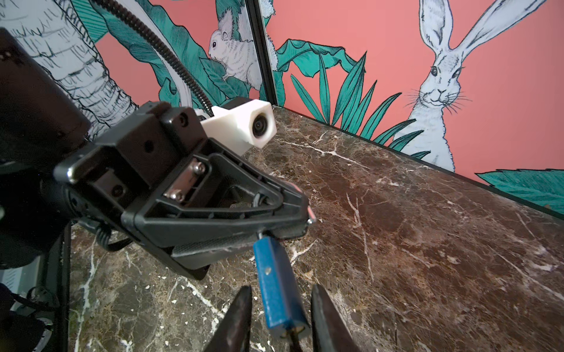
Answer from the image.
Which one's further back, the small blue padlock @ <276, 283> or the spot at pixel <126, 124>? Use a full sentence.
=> Given the small blue padlock @ <276, 283> and the spot at pixel <126, 124>, the farther one from the lens is the spot at pixel <126, 124>.
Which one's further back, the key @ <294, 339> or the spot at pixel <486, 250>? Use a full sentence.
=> Given the key @ <294, 339> and the spot at pixel <486, 250>, the farther one from the lens is the spot at pixel <486, 250>.
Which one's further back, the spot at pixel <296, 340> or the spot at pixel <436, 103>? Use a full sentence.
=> Given the spot at pixel <296, 340> and the spot at pixel <436, 103>, the farther one from the lens is the spot at pixel <436, 103>.
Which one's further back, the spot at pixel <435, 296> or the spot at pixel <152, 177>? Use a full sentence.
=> Given the spot at pixel <435, 296> and the spot at pixel <152, 177>, the farther one from the lens is the spot at pixel <435, 296>.
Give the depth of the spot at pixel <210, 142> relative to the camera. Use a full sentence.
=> The spot at pixel <210, 142> lies at roughly 13.0 cm from the camera.
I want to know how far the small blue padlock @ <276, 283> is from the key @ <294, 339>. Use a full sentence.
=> The distance separating the small blue padlock @ <276, 283> and the key @ <294, 339> is roughly 2.0 cm.
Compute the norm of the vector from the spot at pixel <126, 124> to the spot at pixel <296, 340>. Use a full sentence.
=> The spot at pixel <126, 124> and the spot at pixel <296, 340> are 12.4 cm apart.
